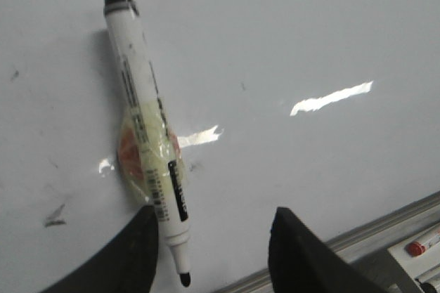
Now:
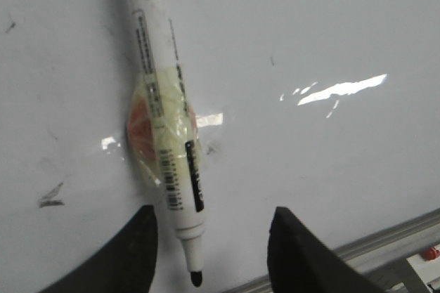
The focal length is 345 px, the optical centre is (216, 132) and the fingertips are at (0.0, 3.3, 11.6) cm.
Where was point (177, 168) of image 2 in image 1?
[162, 185]
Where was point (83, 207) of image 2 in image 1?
[83, 224]
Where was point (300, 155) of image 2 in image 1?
[276, 165]
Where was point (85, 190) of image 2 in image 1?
[84, 209]
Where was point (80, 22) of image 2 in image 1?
[73, 67]
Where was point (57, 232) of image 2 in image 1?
[61, 248]
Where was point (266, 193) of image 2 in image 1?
[247, 201]
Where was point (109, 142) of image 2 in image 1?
[103, 166]
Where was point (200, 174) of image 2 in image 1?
[183, 189]
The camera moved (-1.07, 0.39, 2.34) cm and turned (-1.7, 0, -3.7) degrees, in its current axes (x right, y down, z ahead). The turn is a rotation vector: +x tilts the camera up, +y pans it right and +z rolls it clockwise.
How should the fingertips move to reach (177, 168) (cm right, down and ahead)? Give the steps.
In image 1: (162, 185)
Lens distortion: small
Without the rotation = (162, 185) rotated by (1.7, 0, 3.7) degrees = (159, 171)
Shift in x = 159 - 177 = -18 px
Pixels from centre = 159 - 216 = -57 px
Depth = (focal length * move right - pixels from centre * move ahead) / shift = (345 * (-1.07) - (-57) * 2.34) / (-18) = (-369.15 - (-133.38)) / (-18) = -235.77 / (-18) = 13.1 cm
Right of the camera = (x - centre x) * depth / focal length = (177 - 216) * 13.1 / 345 = -1.5 cm
Down from the camera = (y - centre y) * depth / focal length = (168 - 132) * 13.1 / 345 = 1.4 cm
Offset = (right, down, depth) - fingertips = (-1.5, 1.4, 13.1) - (0.0, 3.3, 11.6) = (-1.5, -1.9, 1.5) cm
If I closed now, would that point be between the fingertips? no
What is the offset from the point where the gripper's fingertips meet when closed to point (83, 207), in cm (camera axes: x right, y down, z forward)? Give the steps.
In image 1: (83, 224)
Lens distortion: small
Without the rotation = (83, 224) rotated by (1.7, 0, 3.7) degrees = (79, 204)
Shift in x = 79 - 83 = -4 px, too small to triangulate
Depth by eye: about 14.4 cm
Right of the camera = (x - centre x) * depth / focal length = (83 - 216) * 14.4 / 345 = -5.6 cm
Down from the camera = (y - centre y) * depth / focal length = (207 - 132) * 14.4 / 345 = 3.1 cm
Offset = (right, down, depth) - fingertips = (-5.6, 3.1, 14.4) - (0.0, 3.3, 11.6) = (-5.6, -0.2, 2.8) cm
If I closed now, would that point be between the fingertips? no
